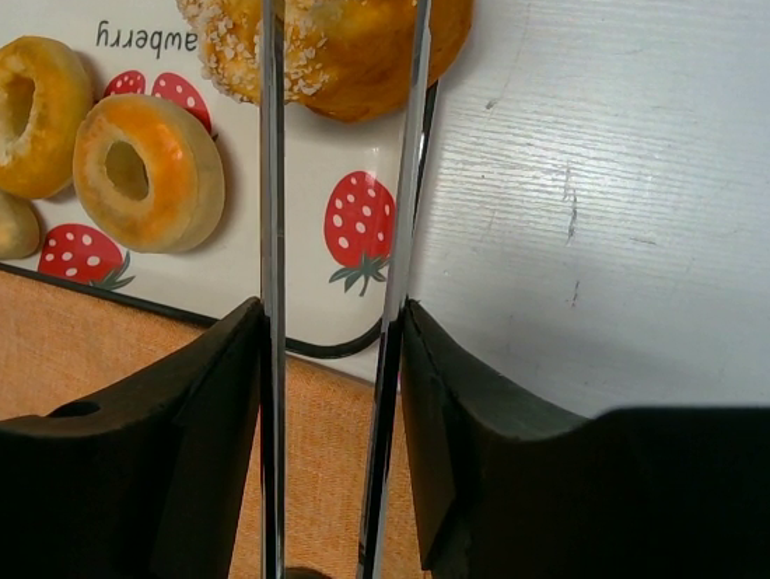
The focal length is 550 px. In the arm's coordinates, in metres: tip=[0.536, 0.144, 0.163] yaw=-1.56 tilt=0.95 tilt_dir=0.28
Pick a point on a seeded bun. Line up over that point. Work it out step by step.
Seeded bun: at (328, 4)
Spot straight below the gripper: (439, 288)
Gap right in the picture ≈ -0.021 m
Gap up in the picture ≈ 0.106 m
Picture right, in the arm's axes = (cos(yaw), sin(yaw)) = (cos(-1.56), sin(-1.56)) = (0.011, -1.000)
Picture up, in the arm's axes = (-sin(yaw), cos(yaw)) = (1.000, 0.011)
Move = gap right × picture right + gap up × picture up = -0.021 × (0.011, -1.000) + 0.106 × (1.000, 0.011) = (0.106, 0.022) m
Target = tip + move = (0.536, 0.144) + (0.106, 0.022) = (0.642, 0.166) m
Distance to move = √(0.106² + 0.022²) = 0.108 m
Lined up already (within 0.02 m)? 0.108 ≥ 0.02, so no
